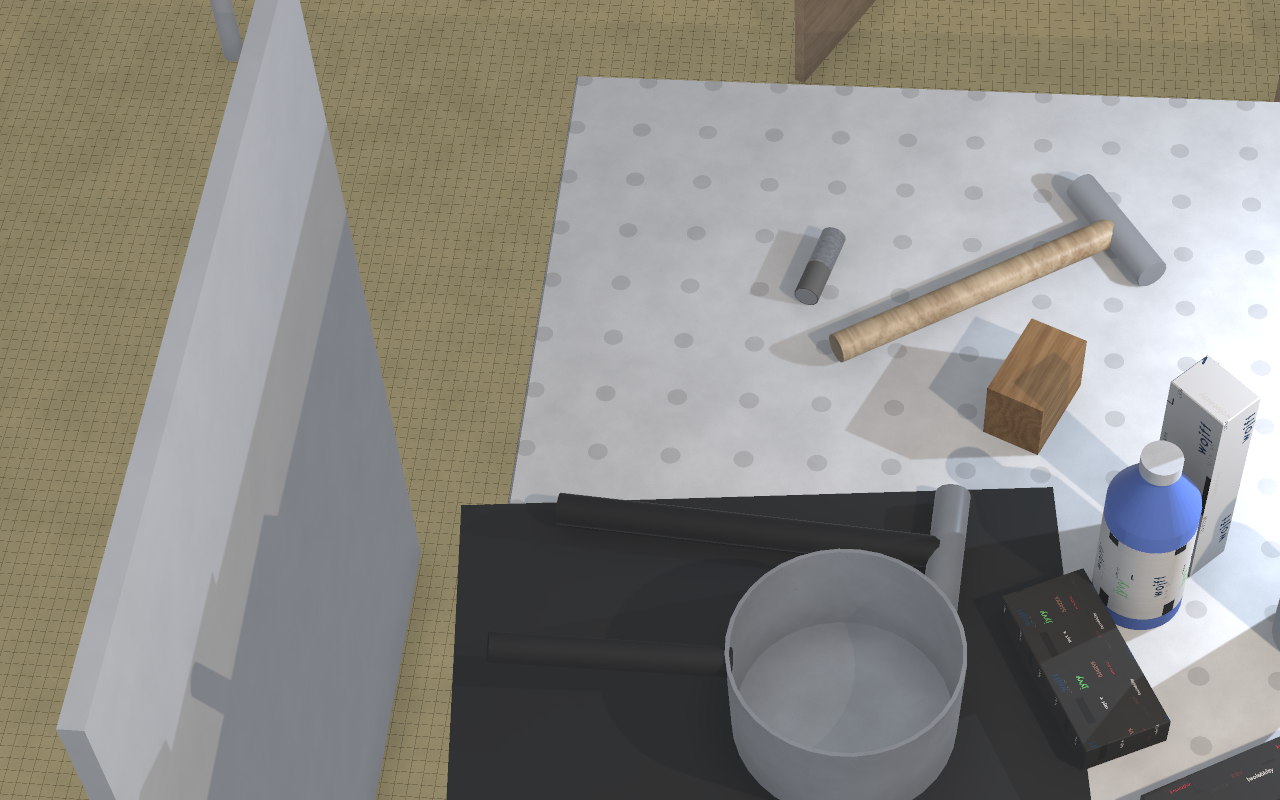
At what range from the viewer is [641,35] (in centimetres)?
341.7

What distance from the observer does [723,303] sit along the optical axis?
6.831 feet

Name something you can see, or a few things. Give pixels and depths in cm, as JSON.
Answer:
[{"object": "bottle", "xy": [1147, 538], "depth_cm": 177.8}, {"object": "box", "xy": [1211, 445], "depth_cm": 177.0}]

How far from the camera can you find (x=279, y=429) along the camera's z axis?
7.313ft

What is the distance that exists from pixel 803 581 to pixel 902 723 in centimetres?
12.6

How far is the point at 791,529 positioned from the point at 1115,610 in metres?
0.249

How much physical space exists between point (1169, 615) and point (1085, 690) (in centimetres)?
10.6

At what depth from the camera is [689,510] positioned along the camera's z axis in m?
1.928

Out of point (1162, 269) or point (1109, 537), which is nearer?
point (1109, 537)

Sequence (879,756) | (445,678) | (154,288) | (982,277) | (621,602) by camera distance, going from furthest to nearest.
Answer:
(154,288) > (445,678) > (982,277) > (621,602) > (879,756)

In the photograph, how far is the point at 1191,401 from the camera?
5.775 feet

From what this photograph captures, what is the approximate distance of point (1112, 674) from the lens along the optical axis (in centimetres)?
181.7

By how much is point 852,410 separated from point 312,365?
1.906 ft

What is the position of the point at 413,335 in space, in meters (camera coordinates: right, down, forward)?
(-0.281, -0.080, 3.123)

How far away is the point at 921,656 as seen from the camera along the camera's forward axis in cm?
186.3

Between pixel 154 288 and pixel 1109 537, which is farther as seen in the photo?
pixel 154 288

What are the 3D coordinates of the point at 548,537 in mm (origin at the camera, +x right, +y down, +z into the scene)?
(-71, 107, 1949)

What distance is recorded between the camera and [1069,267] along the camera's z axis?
2086 mm
